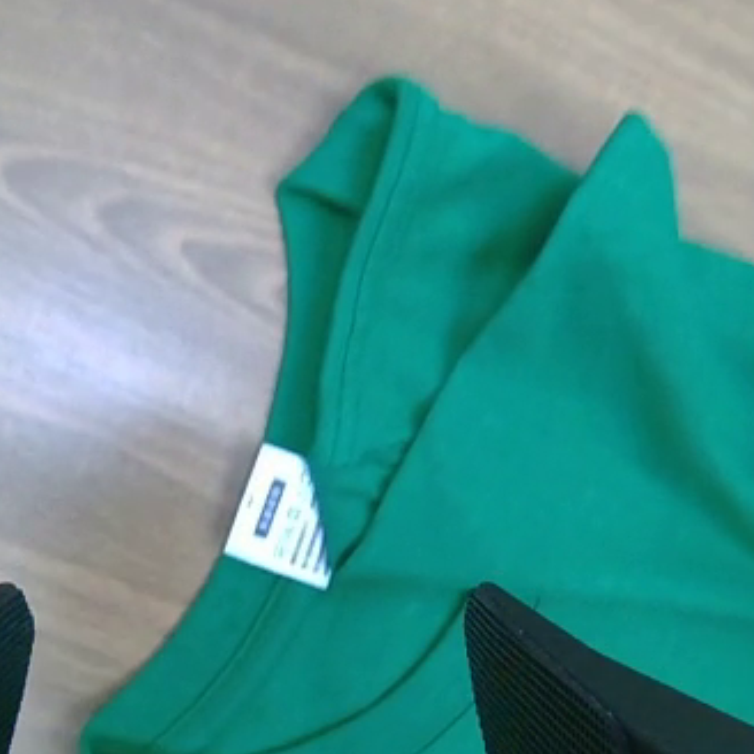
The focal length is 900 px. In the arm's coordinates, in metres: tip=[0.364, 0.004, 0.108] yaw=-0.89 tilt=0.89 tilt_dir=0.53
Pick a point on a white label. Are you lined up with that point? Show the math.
White label: pixel (277, 534)
Going straight down, the gripper lands at: (198, 550)
Error right in the picture ≈ 0.019 m
Error up in the picture ≈ 0.005 m
Picture right, in the arm's axes = (cos(yaw), sin(yaw)) = (cos(-0.89), sin(-0.89)) = (0.629, -0.777)
Picture up, in the arm's axes = (-sin(yaw), cos(yaw)) = (0.777, 0.629)
Move = error right · picture right + error up · picture up = 0.019 · (0.629, -0.777) + 0.005 · (0.777, 0.629) = (0.016, -0.012) m
New position = tip + move = (0.364, 0.004) + (0.016, -0.012) = (0.380, -0.008) m
Distance to move = √(0.016² + (-0.012)²) = 0.02000 m
Lined up (within 0.02 m)? 0.02000 ≥ 0.02, so no
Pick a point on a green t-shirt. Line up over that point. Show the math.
Green t-shirt: pixel (541, 396)
Going straight down, the gripper lands at: (198, 550)
Error right in the picture ≈ 0.092 m
Error up in the picture ≈ 0.041 m
Picture right, in the arm's axes = (cos(yaw), sin(yaw)) = (cos(-0.89), sin(-0.89)) = (0.629, -0.777)
Picture up, in the arm's axes = (-sin(yaw), cos(yaw)) = (0.777, 0.629)
Move = error right · picture right + error up · picture up = 0.092 · (0.629, -0.777) + 0.041 · (0.777, 0.629) = (0.090, -0.046) m
New position = tip + move = (0.364, 0.004) + (0.090, -0.046) = (0.454, -0.042) m
Distance to move = √(0.090² + (-0.046)²) = 0.101 m
Lined up before moving (within 0.02 m)? 0.101 ≥ 0.02, so no
